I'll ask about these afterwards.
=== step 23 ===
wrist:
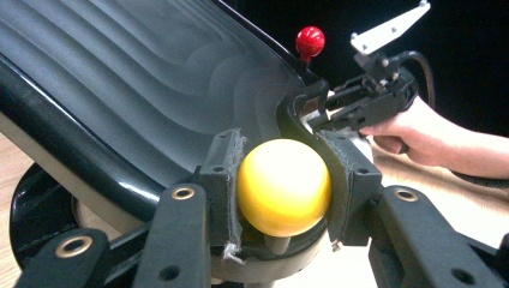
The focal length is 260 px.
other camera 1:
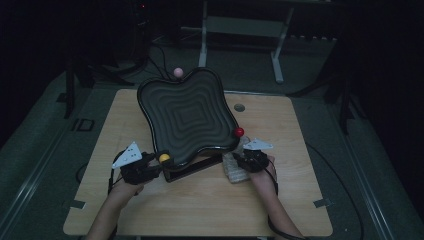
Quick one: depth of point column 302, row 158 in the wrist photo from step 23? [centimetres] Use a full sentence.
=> From where the picture was taken, point column 302, row 158 in the wrist photo from step 23 is about 8.8 centimetres away.
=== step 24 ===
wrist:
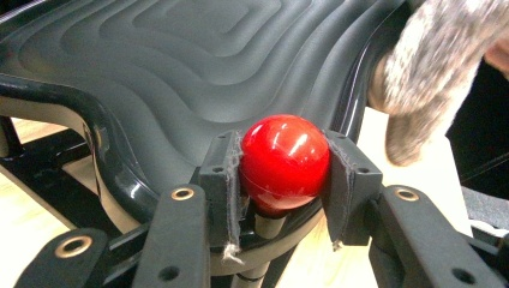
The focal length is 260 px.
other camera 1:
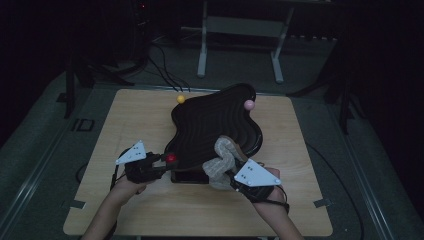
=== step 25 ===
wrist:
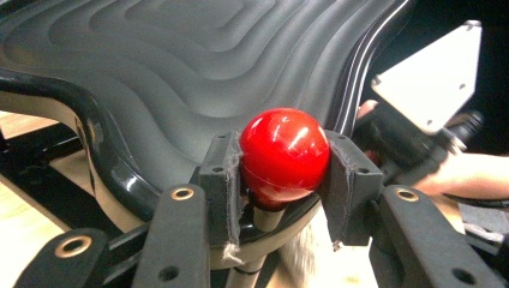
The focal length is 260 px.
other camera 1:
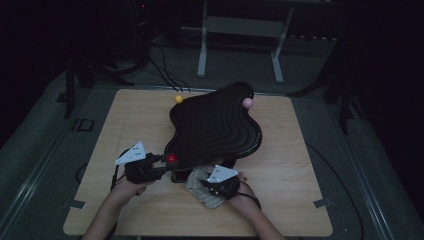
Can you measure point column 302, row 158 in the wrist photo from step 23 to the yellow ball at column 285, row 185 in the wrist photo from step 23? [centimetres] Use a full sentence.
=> Taking depth into account, point column 302, row 158 in the wrist photo from step 23 and the yellow ball at column 285, row 185 in the wrist photo from step 23 are 1.3 centimetres apart.
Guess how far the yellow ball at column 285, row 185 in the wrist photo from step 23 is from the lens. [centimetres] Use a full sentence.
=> The camera sees the yellow ball at column 285, row 185 in the wrist photo from step 23 at a depth of 8.1 centimetres.
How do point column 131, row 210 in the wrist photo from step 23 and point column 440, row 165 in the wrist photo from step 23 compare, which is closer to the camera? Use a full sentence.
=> Between point column 440, row 165 in the wrist photo from step 23 and point column 131, row 210 in the wrist photo from step 23, the nearer to the camera turns out to be point column 131, row 210 in the wrist photo from step 23.
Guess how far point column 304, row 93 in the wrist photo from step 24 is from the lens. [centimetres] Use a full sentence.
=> Relative to the camera, point column 304, row 93 in the wrist photo from step 24 sits at a depth of 19.3 centimetres.
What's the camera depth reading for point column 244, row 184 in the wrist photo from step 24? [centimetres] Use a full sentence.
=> The distance from the camera to point column 244, row 184 in the wrist photo from step 24 is 9.0 centimetres.
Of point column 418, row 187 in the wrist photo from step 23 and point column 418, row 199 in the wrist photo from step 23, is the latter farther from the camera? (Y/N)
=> N
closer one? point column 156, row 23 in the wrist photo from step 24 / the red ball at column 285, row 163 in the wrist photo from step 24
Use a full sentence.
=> Of the two, point column 156, row 23 in the wrist photo from step 24 and the red ball at column 285, row 163 in the wrist photo from step 24, the one nearest the camera is the red ball at column 285, row 163 in the wrist photo from step 24.
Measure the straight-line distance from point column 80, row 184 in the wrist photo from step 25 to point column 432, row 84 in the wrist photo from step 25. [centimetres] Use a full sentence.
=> The straight-line distance between point column 80, row 184 in the wrist photo from step 25 and point column 432, row 84 in the wrist photo from step 25 is 28.9 centimetres.
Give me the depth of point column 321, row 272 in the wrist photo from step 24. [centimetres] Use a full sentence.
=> The distance between the camera and point column 321, row 272 in the wrist photo from step 24 comes out to 20.8 centimetres.
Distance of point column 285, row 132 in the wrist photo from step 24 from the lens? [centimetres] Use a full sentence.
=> Point column 285, row 132 in the wrist photo from step 24 has a depth from the camera of 8.8 centimetres.
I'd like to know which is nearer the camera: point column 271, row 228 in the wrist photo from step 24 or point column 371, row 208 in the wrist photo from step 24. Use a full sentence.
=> Of point column 271, row 228 in the wrist photo from step 24 and point column 371, row 208 in the wrist photo from step 24, the one in front from the camera's view is point column 371, row 208 in the wrist photo from step 24.
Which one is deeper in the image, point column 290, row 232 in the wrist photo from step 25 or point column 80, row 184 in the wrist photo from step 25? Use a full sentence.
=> Of point column 80, row 184 in the wrist photo from step 25 and point column 290, row 232 in the wrist photo from step 25, the camera is farther from point column 80, row 184 in the wrist photo from step 25.
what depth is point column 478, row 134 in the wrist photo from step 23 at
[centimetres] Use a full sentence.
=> Point column 478, row 134 in the wrist photo from step 23 is at a depth of 32.2 centimetres.
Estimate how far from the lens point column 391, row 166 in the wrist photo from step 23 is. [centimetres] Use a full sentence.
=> The camera sees point column 391, row 166 in the wrist photo from step 23 at a depth of 36.6 centimetres.
